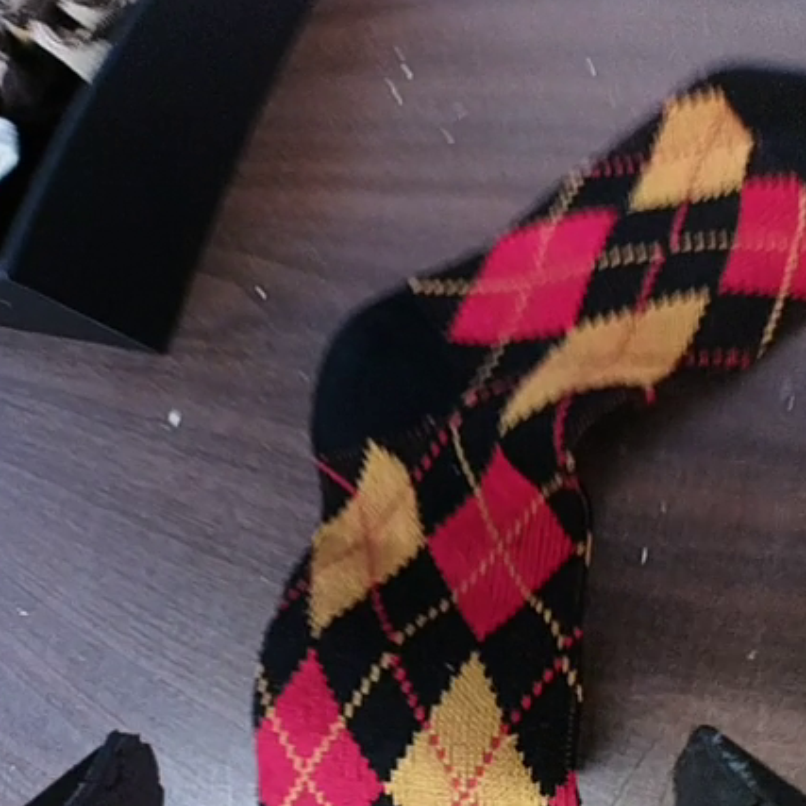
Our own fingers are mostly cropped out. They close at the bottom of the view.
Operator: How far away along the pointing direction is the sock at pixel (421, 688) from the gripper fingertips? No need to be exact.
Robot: 0.03 m
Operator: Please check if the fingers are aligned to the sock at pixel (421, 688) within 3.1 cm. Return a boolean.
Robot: True
